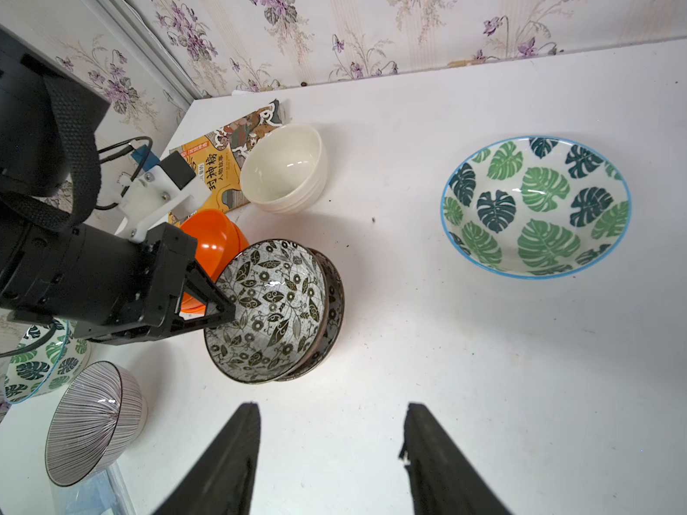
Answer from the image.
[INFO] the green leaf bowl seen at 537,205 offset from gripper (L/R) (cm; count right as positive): +19.1
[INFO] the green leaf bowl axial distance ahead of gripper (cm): 19.6
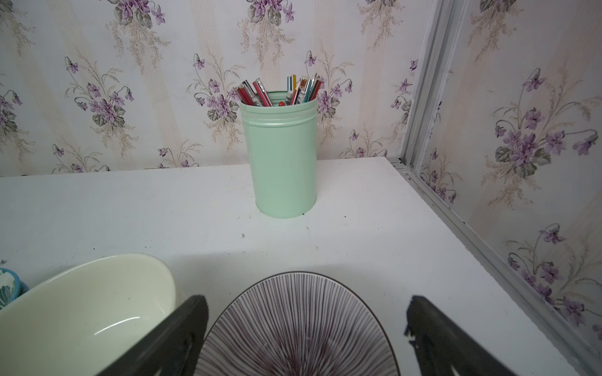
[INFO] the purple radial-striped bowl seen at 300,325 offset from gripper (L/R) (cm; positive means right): -0.3
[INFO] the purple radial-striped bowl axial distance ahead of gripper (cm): 4.0
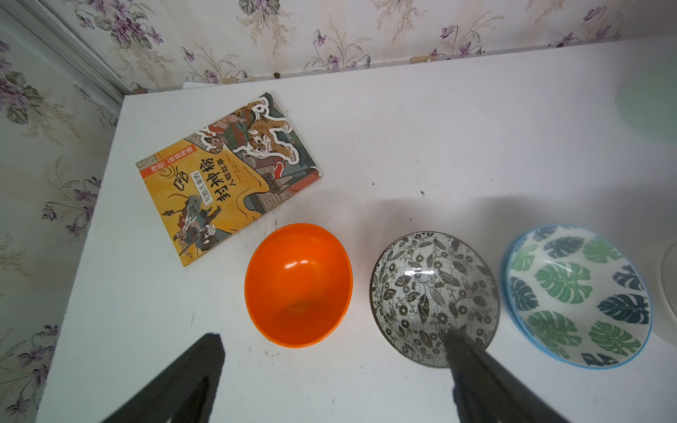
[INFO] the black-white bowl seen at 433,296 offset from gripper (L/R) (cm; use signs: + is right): +11.3
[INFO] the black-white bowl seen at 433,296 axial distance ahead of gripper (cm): 13.6
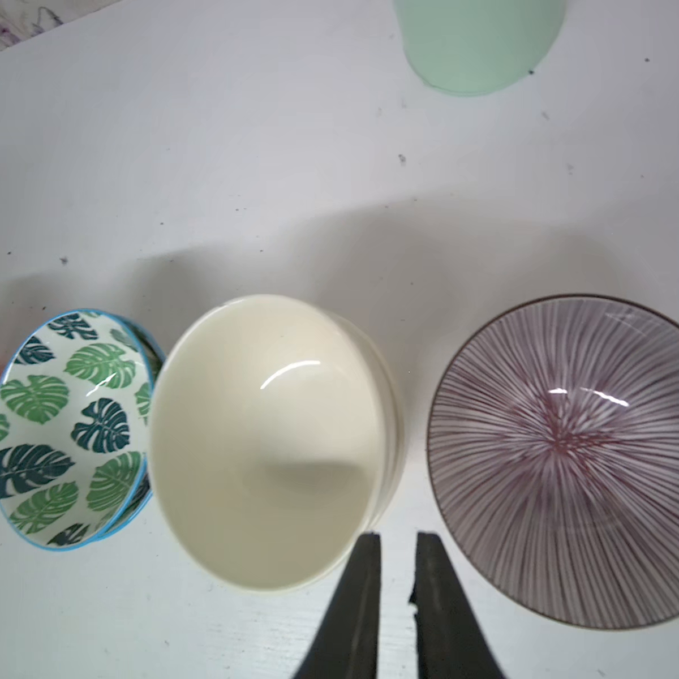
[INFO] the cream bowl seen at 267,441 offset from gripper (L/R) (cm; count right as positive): -6.8
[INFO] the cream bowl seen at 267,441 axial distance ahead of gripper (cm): 9.9
